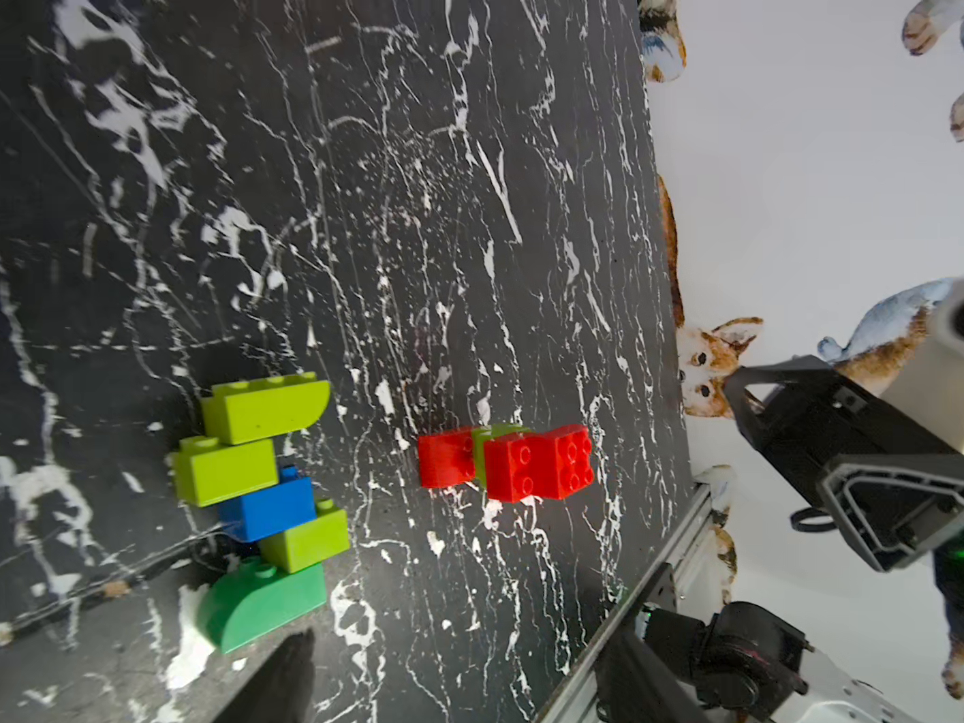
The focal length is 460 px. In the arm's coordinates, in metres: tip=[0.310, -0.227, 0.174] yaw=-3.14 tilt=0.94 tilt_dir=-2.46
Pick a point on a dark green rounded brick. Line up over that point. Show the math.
Dark green rounded brick: pixel (263, 602)
Going straight down, the gripper lands at: (202, 539)
Offset right in the image ≈ 0.014 m
Offset up in the image ≈ -0.022 m
Image right, in the arm's axes = (cos(yaw), sin(yaw)) = (cos(-3.14), sin(-3.14)) = (-1.000, -0.002)
Image up, in the arm's axes = (-sin(yaw), cos(yaw)) = (0.002, -1.000)
Move = offset right * image right + offset up * image up = 0.014 * (-1.000, -0.002) + (-0.022) * (0.002, -1.000) = (-0.014, 0.022) m
Goal = tip + move = (0.310, -0.227) + (-0.014, 0.022) = (0.296, -0.205) m
Length of the move = sqrt((-0.014)^2 + 0.022^2) = 0.026 m
Lined up before the move (within 0.02 m)? 0.026 >= 0.02, so no
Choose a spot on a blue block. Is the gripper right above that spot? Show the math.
Blue block: pixel (266, 506)
Going straight down, the gripper lands at: (202, 539)
Offset right in the image ≈ 0.014 m
Offset up in the image ≈ 0.015 m
Image right, in the arm's axes = (cos(yaw), sin(yaw)) = (cos(-3.14), sin(-3.14)) = (-1.000, -0.002)
Image up, in the arm's axes = (-sin(yaw), cos(yaw)) = (0.002, -1.000)
Move = offset right * image right + offset up * image up = 0.014 * (-1.000, -0.002) + 0.015 * (0.002, -1.000) = (-0.014, -0.015) m
Goal = tip + move = (0.310, -0.227) + (-0.014, -0.015) = (0.296, -0.242) m
Length of the move = sqrt((-0.014)^2 + (-0.015)^2) = 0.021 m
Lined up (within 0.02 m)? 0.021 >= 0.02, so no
